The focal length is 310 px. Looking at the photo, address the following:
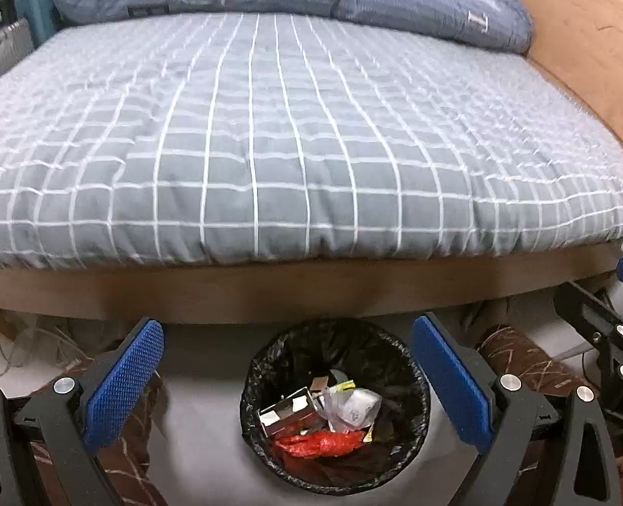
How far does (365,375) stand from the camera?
549mm

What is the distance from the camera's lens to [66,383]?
6.0 centimetres

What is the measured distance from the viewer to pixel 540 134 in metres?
0.473

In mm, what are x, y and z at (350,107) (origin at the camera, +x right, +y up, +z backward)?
(55, 193, -382)

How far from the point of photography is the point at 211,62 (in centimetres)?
42.9

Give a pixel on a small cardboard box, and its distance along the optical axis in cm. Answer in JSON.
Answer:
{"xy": [287, 412], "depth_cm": 43.4}

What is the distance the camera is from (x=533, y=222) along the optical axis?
0.344m

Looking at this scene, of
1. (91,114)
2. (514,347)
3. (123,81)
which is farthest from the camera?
(514,347)

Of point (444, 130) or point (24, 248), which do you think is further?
point (444, 130)

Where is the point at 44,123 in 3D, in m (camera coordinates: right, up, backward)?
(-0.365, 0.175, -0.281)

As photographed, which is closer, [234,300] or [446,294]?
[234,300]

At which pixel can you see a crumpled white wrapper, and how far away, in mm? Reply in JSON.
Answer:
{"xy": [357, 408], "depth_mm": 522}

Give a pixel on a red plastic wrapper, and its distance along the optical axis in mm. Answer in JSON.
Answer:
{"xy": [319, 445], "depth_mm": 500}

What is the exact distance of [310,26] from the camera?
0.690 meters

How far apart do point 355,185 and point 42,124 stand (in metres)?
0.426

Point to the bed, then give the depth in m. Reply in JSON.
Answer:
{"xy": [279, 132], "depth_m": 0.320}

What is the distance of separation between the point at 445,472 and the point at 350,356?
1.459 ft

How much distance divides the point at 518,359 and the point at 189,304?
1.817 ft

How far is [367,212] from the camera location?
0.964ft

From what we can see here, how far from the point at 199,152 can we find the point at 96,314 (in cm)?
34.0

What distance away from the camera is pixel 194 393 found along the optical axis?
0.608 m
